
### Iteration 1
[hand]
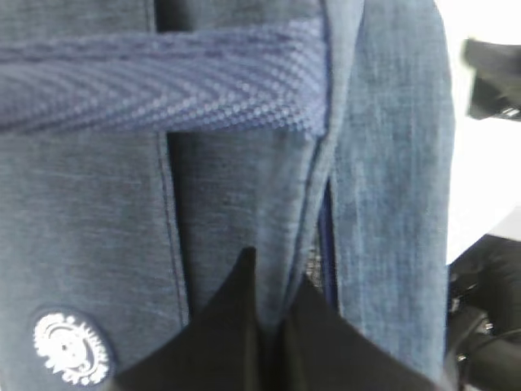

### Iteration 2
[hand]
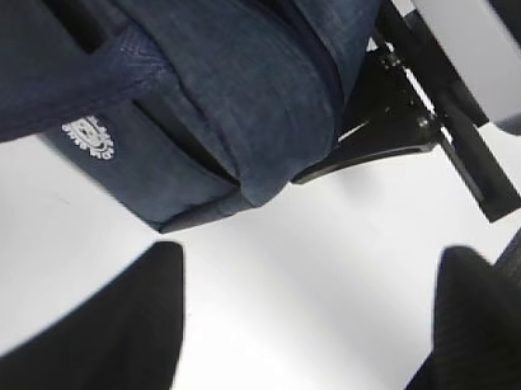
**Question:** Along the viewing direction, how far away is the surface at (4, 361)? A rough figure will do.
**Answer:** Roughly 82 mm from the viewpoint.

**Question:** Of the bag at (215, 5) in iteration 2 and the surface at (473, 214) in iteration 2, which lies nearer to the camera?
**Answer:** The closer one is the bag at (215, 5) in iteration 2.

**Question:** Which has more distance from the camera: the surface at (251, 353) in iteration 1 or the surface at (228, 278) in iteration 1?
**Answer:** The surface at (228, 278) in iteration 1 is the farther one.

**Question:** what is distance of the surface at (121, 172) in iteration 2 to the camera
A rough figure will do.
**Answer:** I'd estimate 300 mm.

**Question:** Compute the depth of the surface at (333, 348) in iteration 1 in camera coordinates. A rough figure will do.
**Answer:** Depth: 70 mm.

